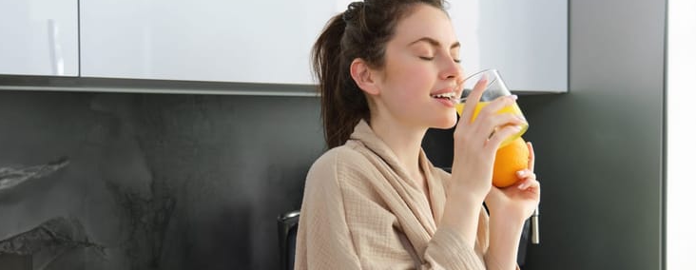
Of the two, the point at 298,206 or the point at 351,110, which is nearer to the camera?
the point at 351,110

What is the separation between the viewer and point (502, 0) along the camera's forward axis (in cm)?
197

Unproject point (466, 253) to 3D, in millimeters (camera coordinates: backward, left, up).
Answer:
(-898, -140, -140)

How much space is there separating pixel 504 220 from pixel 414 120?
19 centimetres

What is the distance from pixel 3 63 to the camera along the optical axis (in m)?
1.25

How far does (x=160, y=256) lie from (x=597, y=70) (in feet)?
4.06

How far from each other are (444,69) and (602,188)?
122 centimetres

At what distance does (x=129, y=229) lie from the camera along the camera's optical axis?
1.77 meters

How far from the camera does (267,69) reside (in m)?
1.55

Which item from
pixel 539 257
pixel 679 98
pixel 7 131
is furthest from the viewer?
pixel 539 257

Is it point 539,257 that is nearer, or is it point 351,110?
point 351,110

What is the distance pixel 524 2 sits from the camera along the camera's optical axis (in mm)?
2023

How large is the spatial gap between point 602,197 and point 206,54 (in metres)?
1.18

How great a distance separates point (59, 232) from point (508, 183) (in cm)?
105

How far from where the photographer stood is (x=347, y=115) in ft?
3.71

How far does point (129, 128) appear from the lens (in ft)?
5.75

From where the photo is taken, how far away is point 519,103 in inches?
91.9

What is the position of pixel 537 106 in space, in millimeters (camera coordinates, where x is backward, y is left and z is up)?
(-2271, -571, 84)

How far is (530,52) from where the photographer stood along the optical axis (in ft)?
6.69

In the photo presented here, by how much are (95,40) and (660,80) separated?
1.34 m

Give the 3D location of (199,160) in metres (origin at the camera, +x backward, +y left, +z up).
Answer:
(-1.87, 0.36, -0.06)

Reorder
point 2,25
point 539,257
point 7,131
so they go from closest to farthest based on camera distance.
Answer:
point 2,25 < point 7,131 < point 539,257

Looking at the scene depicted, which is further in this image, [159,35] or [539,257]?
[539,257]
